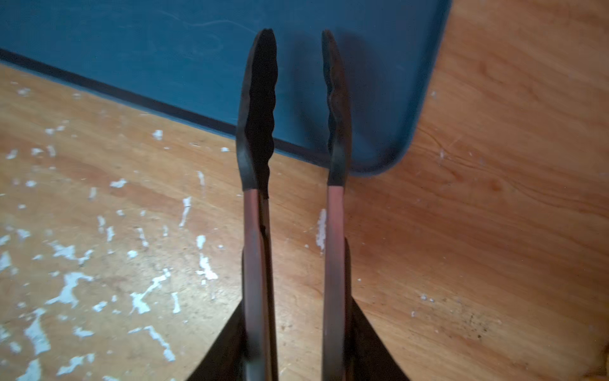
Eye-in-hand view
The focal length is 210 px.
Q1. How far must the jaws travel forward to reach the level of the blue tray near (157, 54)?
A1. 11.3 centimeters in the pointing direction.

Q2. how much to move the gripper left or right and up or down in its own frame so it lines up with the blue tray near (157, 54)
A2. Move the gripper 10.3 centimeters left and 9.8 centimeters up.

